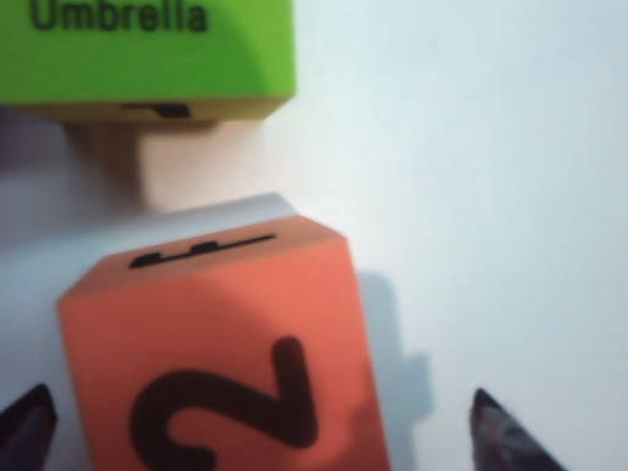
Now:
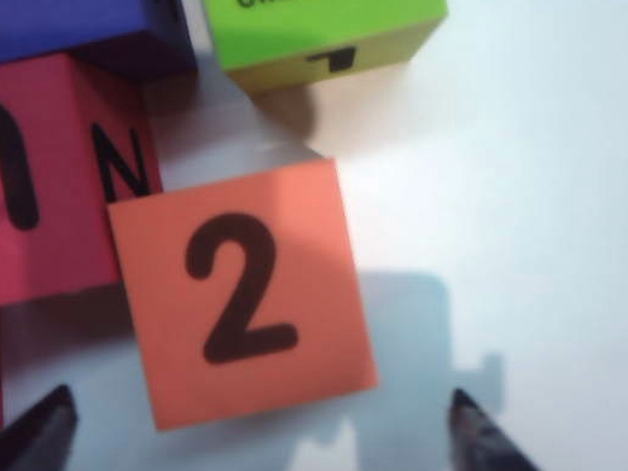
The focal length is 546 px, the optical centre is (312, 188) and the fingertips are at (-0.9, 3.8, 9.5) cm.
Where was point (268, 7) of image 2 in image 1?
[73, 37]
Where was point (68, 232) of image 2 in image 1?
out of view
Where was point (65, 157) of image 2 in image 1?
out of view
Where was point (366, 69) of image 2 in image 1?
[210, 120]
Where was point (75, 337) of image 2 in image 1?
out of view
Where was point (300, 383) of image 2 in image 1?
out of view
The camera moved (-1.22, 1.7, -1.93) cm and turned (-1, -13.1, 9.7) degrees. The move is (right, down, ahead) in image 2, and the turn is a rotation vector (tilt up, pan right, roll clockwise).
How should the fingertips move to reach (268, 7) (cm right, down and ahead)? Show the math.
Match in image 1: (73, 37)
Lens distortion: small
Without the rotation = (73, 37) rotated by (1, 13.1, -9.7) degrees = (189, 68)
Parallax in x = 189 − 268 = -79 px
Pixels from centre = 189 − 312 = -123 px
Depth = (focal length × move right − pixels from centre × move ahead) ÷ parallax = (546 × (-1.22) − (-123) × (-1.93)) ÷ (-79) = (-666.12 − 237.39) ÷ (-79) = -903.51 ÷ (-79) = 11.4 cm
Right of the camera = (x − centre x) × depth ÷ focal length = (268 − 312) × 11.4 ÷ 546 = -0.9 cm
Down from the camera = (y − centre y) × depth ÷ focal length = (7 − 188) × 11.4 ÷ 546 = -3.8 cm
Offset = (right, down, depth) − fingertips = (-0.9, -3.8, 11.4) − (-0.9, 3.8, 9.5) = (0.0, -7.6, 1.9) cm
Would closing now pinch that exact spot? no
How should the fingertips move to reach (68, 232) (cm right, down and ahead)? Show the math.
Match in image 1: out of view, so can't triangulate
Estimated depth ≈ 11.8 cm
Right of the camera = (x − centre x) × depth ÷ focal length = (68 − 312) × 11.8 ÷ 546 = -5.3 cm
Down from the camera = (y − centre y) × depth ÷ focal length = (232 − 188) × 11.8 ÷ 546 = 1.0 cm
Offset = (right, down, depth) − fingertips = (-5.3, 1.0, 11.8) − (-0.9, 3.8, 9.5) = (-4.4, -2.8, 2.3) cm
Would closing now pinch that exact spot? no
